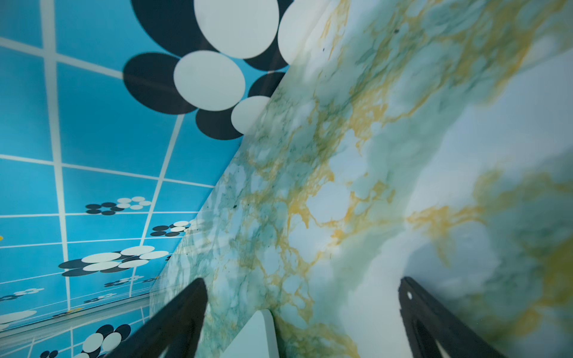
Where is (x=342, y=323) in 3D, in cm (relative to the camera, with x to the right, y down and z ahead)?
(2.7, 8.3, 12.0)

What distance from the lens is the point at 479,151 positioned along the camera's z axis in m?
0.08

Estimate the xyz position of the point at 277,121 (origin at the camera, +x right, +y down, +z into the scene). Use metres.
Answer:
(-0.019, -0.047, 0.187)

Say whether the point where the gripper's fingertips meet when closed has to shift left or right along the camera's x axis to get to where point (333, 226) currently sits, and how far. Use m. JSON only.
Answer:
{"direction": "right", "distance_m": 0.023}

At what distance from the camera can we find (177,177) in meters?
0.27

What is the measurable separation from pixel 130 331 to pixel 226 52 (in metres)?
1.01

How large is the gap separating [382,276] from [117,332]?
40.39 inches

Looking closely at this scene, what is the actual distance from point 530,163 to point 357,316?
101 millimetres

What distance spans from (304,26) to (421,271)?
0.581 feet

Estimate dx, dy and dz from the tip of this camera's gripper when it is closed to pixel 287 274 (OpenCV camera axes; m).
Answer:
(-0.009, 0.025, 0.067)

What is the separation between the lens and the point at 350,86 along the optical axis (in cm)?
12.8

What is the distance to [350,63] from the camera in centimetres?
12.9

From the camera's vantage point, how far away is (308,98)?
6.16 inches

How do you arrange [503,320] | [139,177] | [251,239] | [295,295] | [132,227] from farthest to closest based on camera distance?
[132,227] > [139,177] > [251,239] > [295,295] > [503,320]

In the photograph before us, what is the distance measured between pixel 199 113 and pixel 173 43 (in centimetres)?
6.7

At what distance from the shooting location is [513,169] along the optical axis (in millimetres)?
73

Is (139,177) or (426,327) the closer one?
(426,327)

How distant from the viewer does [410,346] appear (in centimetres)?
8.5

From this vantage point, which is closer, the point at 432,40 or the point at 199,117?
the point at 432,40

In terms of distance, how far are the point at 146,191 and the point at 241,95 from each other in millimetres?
195

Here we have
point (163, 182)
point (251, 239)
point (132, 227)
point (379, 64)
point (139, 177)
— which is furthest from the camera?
point (132, 227)

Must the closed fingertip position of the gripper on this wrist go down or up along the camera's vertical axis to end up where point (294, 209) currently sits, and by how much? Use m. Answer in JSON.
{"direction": "up", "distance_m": 0.025}

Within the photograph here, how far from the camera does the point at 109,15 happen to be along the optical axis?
0.402ft

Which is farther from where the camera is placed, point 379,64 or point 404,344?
point 379,64

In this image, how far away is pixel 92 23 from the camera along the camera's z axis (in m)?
0.12

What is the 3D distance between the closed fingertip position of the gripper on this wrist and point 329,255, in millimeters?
41

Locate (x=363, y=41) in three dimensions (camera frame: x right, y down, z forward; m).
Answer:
(0.040, -0.076, 0.123)
